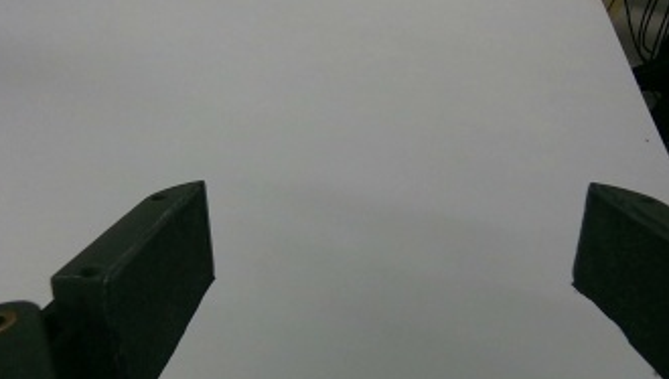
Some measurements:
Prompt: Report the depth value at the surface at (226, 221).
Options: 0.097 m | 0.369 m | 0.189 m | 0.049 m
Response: 0.189 m

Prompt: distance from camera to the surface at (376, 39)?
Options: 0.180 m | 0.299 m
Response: 0.299 m

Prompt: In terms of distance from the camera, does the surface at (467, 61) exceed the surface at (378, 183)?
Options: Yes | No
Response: Yes

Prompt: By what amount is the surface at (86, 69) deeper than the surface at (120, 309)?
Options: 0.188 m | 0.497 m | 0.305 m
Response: 0.188 m

